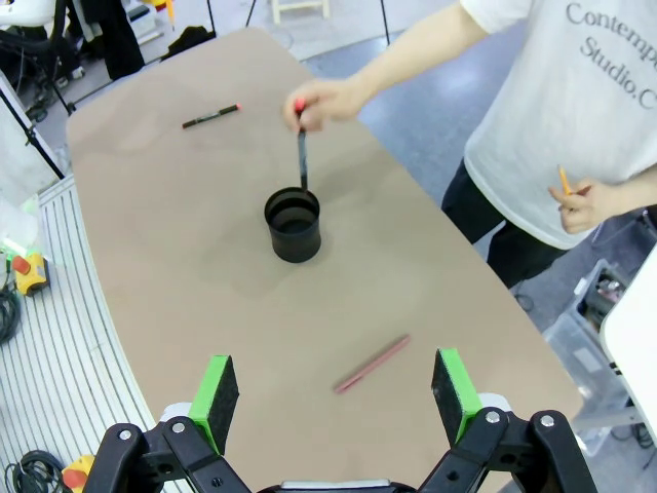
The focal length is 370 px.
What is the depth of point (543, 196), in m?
0.622
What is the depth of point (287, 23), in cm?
244.4
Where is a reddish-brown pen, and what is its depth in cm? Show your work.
Location: (372, 363)
Endpoints: (336, 391), (409, 335)
Size in the image = √((409 − 336)² + (391 − 335)²) = 92 px
True size ≈ 13.9 cm
Depth = focal length × true size / size in the image = 370 × 13.9 / 92 = 55.9 cm
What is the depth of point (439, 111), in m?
2.056
